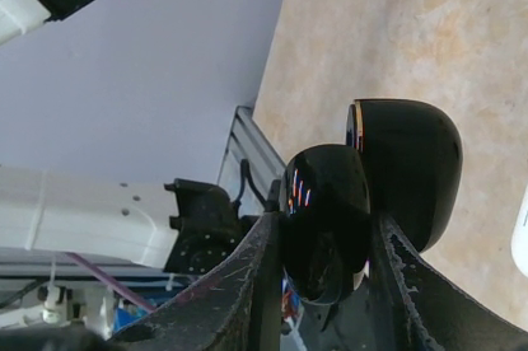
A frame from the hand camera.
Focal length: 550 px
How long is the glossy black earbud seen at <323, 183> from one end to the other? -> roughly 3.8 centimetres
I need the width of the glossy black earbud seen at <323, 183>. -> roughly 2.2 centimetres
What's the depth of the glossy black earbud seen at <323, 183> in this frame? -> roughly 12.6 centimetres
